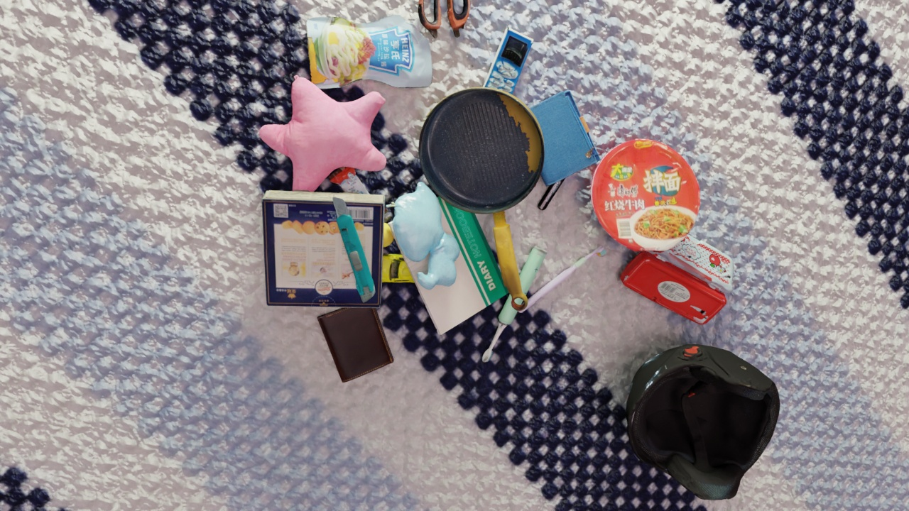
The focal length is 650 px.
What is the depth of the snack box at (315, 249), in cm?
101.3
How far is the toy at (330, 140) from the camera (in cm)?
99.0
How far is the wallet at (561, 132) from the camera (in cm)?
109.0
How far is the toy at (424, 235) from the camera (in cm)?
102.9
